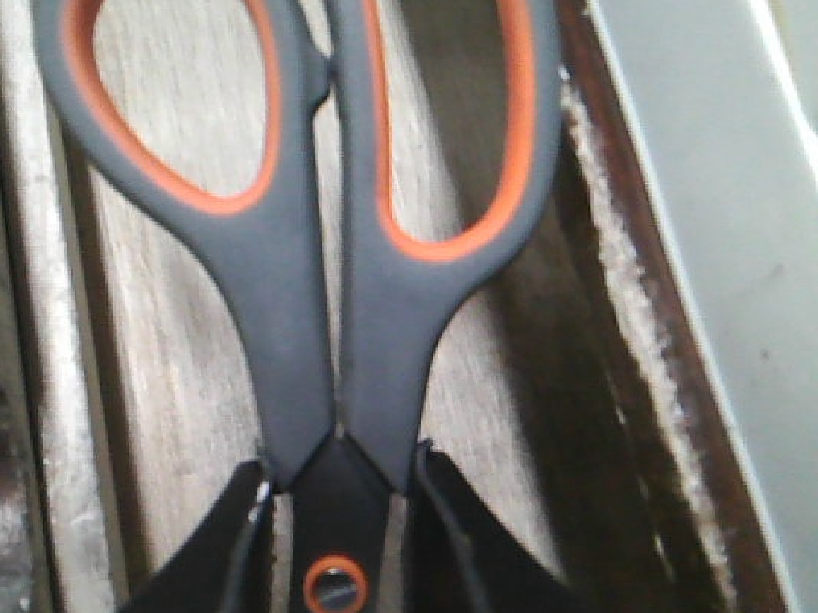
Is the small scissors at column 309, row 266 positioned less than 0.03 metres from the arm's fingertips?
No
